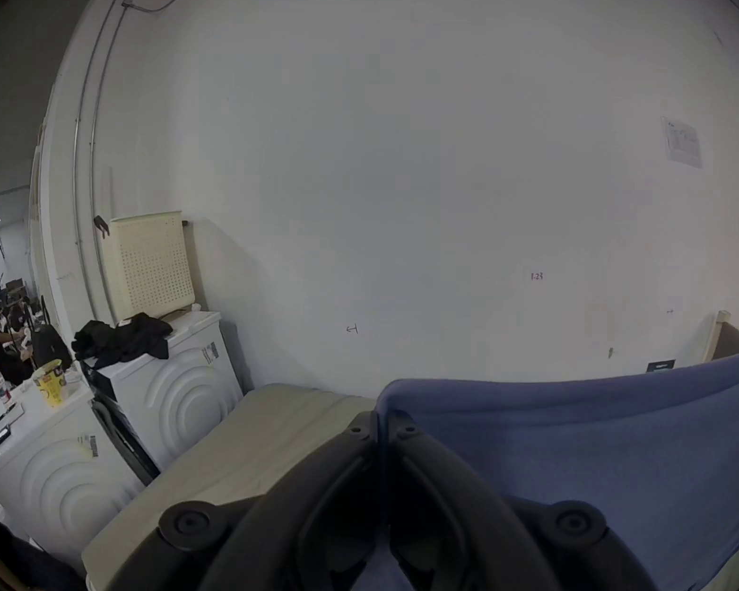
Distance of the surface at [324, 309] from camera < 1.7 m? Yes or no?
Yes.
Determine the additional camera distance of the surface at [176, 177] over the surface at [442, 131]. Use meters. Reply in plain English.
The surface at [176, 177] sits 0.394 m further back.
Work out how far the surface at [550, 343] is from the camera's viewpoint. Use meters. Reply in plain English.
0.777 m.
